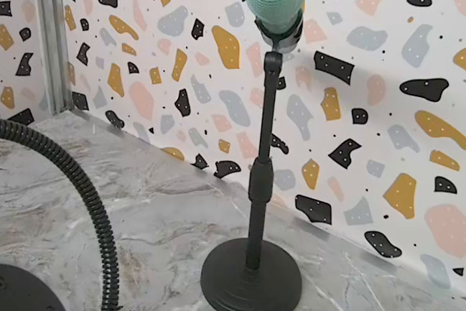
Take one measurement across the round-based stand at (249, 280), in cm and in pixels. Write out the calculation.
Physical span ≈ 11.1 cm
Opposite edges: (201, 275), (301, 287)
Span in pixels = sqrt((301 - 201)^2 + (287 - 275)^2) = 101 px
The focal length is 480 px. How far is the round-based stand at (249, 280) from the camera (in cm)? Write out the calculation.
Distance = focal length * physical span / span in pixels = 480 * 11.1 / 101 = 52.8 cm
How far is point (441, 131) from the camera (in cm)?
54.0
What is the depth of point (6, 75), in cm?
84.4
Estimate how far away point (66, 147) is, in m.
0.784
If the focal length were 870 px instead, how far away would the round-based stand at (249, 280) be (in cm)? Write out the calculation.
Distance = focal length * physical span / span in pixels = 870 * 11.1 / 101 = 95.6 cm
